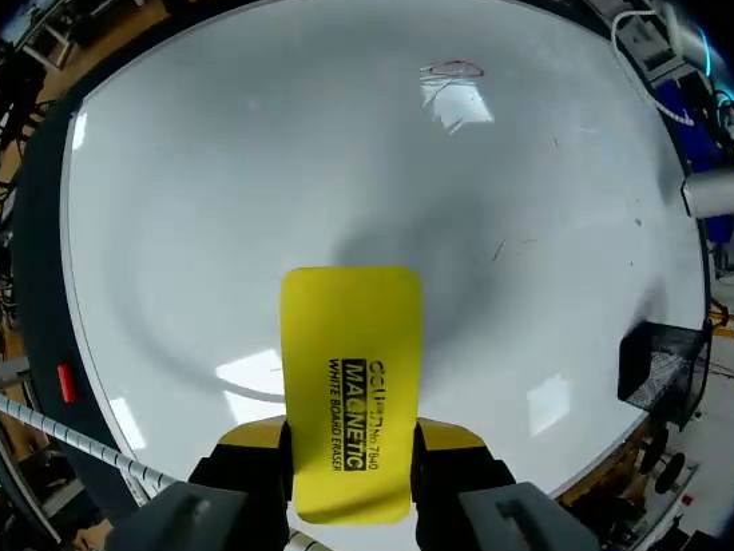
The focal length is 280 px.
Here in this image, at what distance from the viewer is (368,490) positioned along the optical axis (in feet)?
0.26

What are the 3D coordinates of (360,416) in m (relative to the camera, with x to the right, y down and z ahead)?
(-0.002, 0.046, 0.083)

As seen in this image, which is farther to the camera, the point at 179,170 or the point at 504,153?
the point at 504,153

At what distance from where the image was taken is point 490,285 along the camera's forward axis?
0.576 feet

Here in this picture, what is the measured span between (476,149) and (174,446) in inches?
12.51

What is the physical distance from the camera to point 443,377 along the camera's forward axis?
0.17 m

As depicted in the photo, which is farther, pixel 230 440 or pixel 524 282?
pixel 524 282

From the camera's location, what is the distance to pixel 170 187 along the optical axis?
159 mm

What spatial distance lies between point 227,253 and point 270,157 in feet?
0.23

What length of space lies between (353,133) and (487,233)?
11.1 centimetres

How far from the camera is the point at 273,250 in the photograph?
0.539 ft

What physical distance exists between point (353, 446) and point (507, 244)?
0.529ft

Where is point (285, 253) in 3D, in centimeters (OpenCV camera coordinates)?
(-4.9, -1.4, 16.5)

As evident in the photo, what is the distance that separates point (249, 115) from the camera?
0.546ft

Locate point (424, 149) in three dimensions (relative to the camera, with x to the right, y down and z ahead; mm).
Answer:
(39, -86, 176)

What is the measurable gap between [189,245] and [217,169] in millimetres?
55

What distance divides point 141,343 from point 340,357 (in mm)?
169

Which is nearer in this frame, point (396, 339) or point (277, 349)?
point (396, 339)

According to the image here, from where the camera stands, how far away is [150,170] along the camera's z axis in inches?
6.19

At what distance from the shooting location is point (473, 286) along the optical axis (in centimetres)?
17.5

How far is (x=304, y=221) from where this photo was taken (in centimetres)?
16.7
